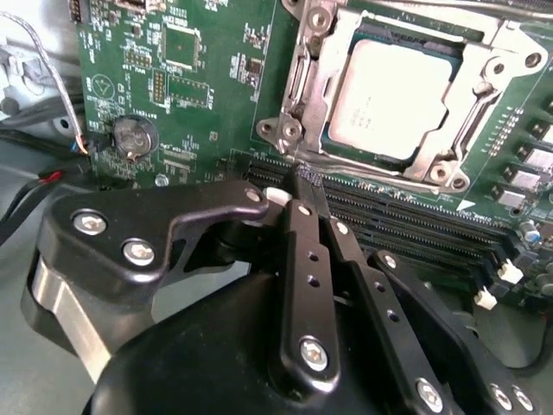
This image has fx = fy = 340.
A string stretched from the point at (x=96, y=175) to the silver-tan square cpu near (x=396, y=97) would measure 169 millimetres.
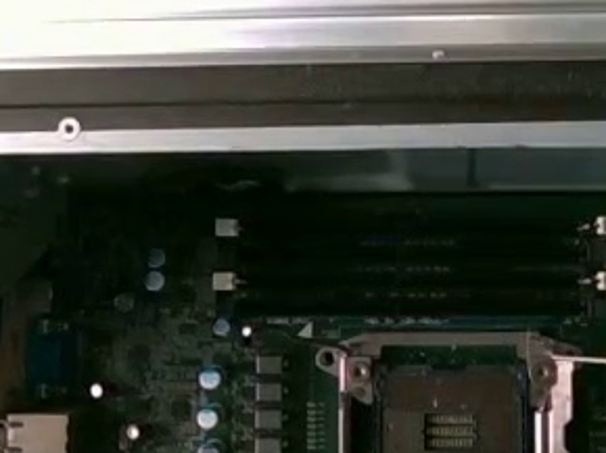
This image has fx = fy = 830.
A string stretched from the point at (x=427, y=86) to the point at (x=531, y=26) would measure 189 millimetres.
